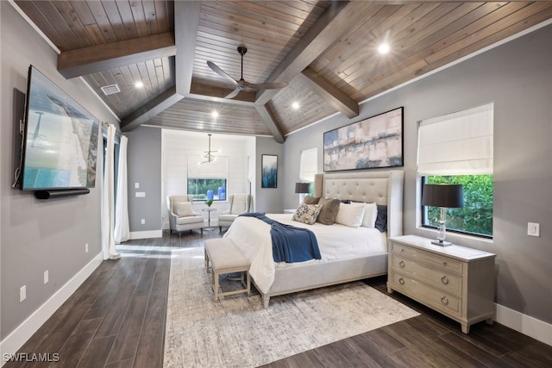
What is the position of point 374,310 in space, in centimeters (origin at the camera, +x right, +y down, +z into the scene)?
(112, 143, 269)

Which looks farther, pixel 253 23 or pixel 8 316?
pixel 253 23

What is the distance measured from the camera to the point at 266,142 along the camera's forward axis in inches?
284

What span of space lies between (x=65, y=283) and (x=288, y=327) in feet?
8.78

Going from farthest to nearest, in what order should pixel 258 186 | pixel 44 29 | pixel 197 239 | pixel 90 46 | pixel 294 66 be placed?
1. pixel 258 186
2. pixel 197 239
3. pixel 294 66
4. pixel 90 46
5. pixel 44 29

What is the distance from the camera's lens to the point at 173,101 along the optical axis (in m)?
4.76

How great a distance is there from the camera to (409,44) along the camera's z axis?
2.90 meters

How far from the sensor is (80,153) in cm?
296

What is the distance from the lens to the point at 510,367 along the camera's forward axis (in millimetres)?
1860

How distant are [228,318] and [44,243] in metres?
2.02

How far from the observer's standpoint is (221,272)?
2795 millimetres

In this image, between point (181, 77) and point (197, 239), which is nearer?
point (181, 77)

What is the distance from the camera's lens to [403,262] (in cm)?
295

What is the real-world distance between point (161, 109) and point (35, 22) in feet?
9.22

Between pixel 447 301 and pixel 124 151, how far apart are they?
6378mm

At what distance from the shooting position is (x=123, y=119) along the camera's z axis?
215 inches

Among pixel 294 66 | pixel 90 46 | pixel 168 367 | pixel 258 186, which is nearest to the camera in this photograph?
pixel 168 367

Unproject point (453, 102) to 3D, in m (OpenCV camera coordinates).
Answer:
(2.17, -1.00, 2.91)

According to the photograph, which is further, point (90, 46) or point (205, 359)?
point (90, 46)

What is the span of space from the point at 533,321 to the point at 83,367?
3.88 m

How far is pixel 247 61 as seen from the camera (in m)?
3.81

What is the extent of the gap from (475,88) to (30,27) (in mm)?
4537

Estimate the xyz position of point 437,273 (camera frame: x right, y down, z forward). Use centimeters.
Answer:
(172, 95, 252)
